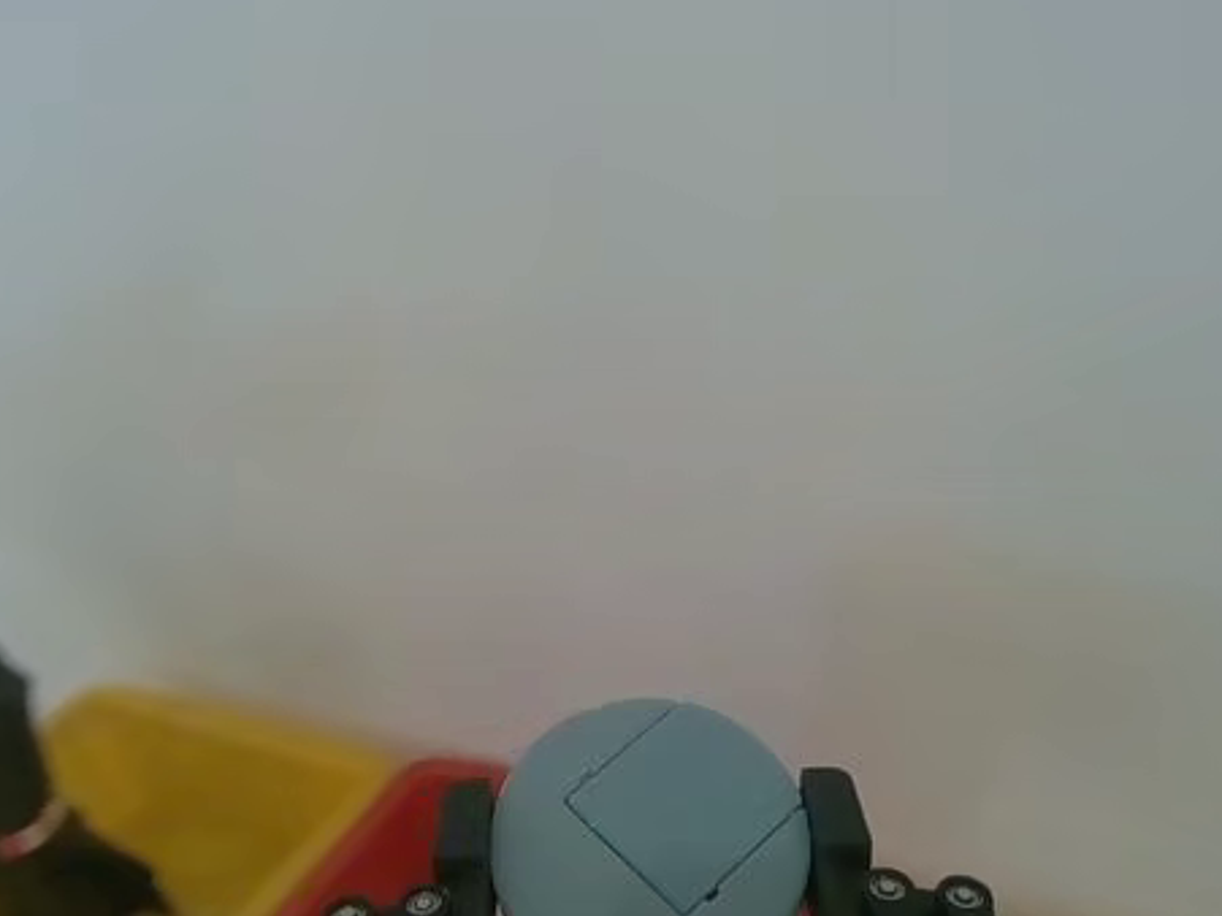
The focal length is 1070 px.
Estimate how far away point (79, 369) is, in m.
0.417
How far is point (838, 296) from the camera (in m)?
0.256
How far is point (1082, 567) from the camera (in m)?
0.263
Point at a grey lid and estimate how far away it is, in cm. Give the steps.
Pixel: (648, 855)
Endpoints: (494, 867), (808, 867)
Apparent size = 808 - 494 = 314 px
Physical size: about 4.6 cm
Depth = focal length * physical size / apparent size = 1070 * 4.6 / 314 = 15.7 cm
